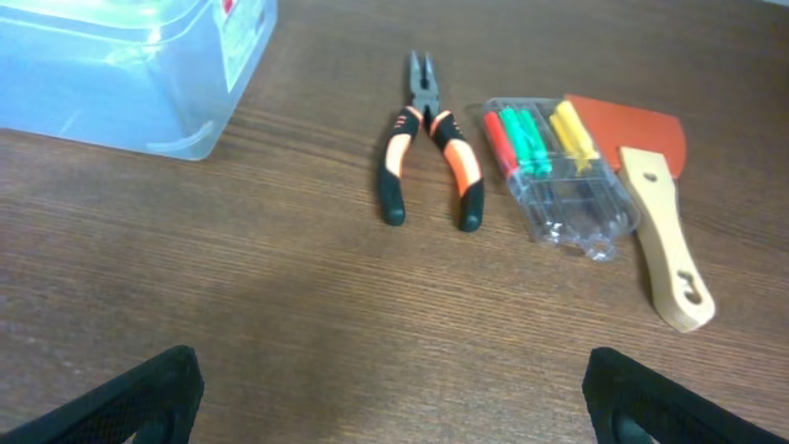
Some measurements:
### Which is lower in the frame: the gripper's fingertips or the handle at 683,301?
the gripper's fingertips

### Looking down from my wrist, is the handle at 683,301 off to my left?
no

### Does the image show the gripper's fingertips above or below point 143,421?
above

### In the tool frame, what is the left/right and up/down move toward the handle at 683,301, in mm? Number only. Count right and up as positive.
[161, -61]

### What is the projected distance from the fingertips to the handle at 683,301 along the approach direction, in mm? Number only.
110

